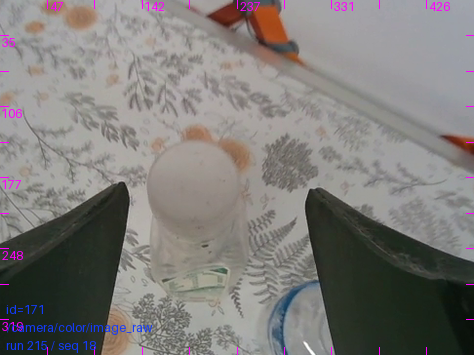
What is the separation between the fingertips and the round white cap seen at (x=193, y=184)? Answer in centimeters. 1.5 cm.
